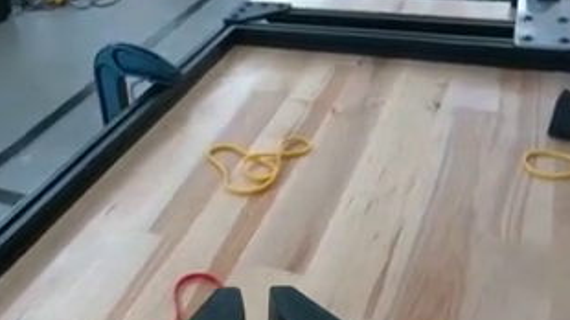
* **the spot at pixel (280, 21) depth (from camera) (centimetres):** 70.8
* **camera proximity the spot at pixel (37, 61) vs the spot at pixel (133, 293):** spot at pixel (133, 293)
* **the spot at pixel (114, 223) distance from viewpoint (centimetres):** 41.0
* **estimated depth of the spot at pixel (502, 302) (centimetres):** 34.3
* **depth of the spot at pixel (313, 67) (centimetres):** 62.0
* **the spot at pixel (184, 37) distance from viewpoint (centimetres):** 310.5
